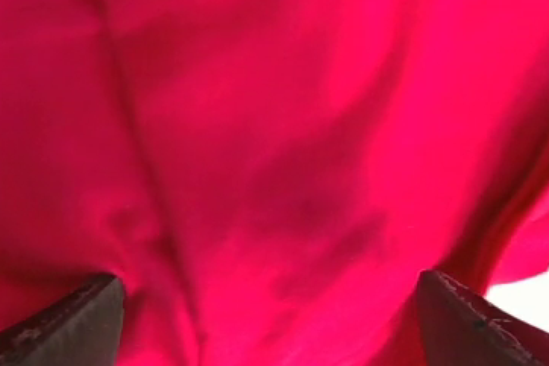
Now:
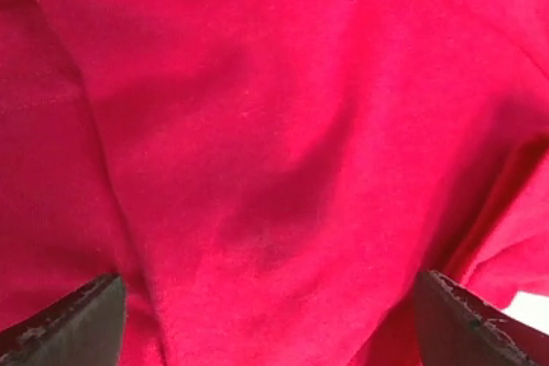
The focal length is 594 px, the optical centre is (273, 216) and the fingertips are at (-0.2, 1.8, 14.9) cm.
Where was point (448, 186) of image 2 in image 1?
[500, 139]
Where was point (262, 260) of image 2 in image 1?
[297, 217]
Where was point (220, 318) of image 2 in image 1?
[251, 278]
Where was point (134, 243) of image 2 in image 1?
[161, 196]
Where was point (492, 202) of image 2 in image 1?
[546, 159]
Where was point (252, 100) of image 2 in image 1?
[293, 37]
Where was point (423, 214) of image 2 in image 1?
[471, 171]
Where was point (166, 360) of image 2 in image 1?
[193, 321]
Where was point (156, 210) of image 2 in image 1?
[186, 160]
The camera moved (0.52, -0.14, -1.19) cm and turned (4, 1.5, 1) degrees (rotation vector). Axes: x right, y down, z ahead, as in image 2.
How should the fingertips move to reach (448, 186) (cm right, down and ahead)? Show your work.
Same point in image 1: (500, 139)
Lens distortion: small
With the camera's turn undone = (500, 139) rotated by (-4, -1.5, -1) degrees = (480, 178)
Parallax in x = 480 - 448 = 32 px
Pixels from centre = 480 - 273 = 207 px
Depth = (focal length * move right - pixels from centre * move ahead) / parallax = (594 * 0.52 - 207 * (-1.19)) / 32 = (308.88 - (-246.33)) / 32 = 555.21 / 32 = 17.4 cm
Right of the camera = (x - centre x) * depth / focal length = (448 - 273) * 17.4 / 594 = 5.1 cm
Down from the camera = (y - centre y) * depth / focal length = (186 - 216) * 17.4 / 594 = -0.9 cm
Offset = (right, down, depth) - fingertips = (5.1, -0.9, 17.4) - (-0.2, 1.8, 14.9) = (5.3, -2.7, 2.5) cm
If I closed now, would that point be between the fingertips? no
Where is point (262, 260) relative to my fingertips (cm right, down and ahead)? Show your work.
Same point in image 1: (297, 217)
Lens distortion: small
With the camera's turn undone = (297, 217) rotated by (-4, -1.5, -1) degrees = (282, 258)
Parallax in x = 282 - 262 = 20 px
Pixels from centre = 282 - 273 = 9 px
Depth = (focal length * move right - pixels from centre * move ahead) / parallax = (594 * 0.52 - 9 * (-1.19)) / 20 = (308.88 - (-10.71)) / 20 = 319.59 / 20 = 16.0 cm
Right of the camera = (x - centre x) * depth / focal length = (262 - 273) * 16.0 / 594 = -0.3 cm
Down from the camera = (y - centre y) * depth / focal length = (260 - 216) * 16.0 / 594 = 1.2 cm
Offset = (right, down, depth) - fingertips = (-0.3, 1.2, 16.0) - (-0.2, 1.8, 14.9) = (-0.1, -0.6, 1.1) cm
If I closed now, would that point be between the fingertips? maybe
